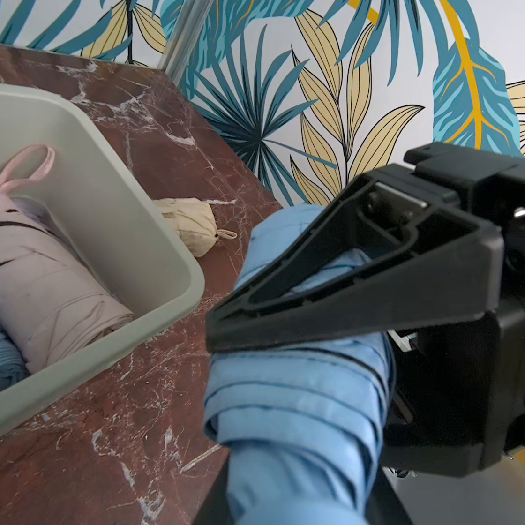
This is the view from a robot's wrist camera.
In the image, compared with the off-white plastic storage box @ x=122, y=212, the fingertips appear lower.
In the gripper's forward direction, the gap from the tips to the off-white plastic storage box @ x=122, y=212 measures 20.4 centimeters.
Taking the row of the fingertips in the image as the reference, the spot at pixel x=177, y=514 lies below it.
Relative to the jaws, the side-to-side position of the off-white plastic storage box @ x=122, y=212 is 15.5 centimeters left.
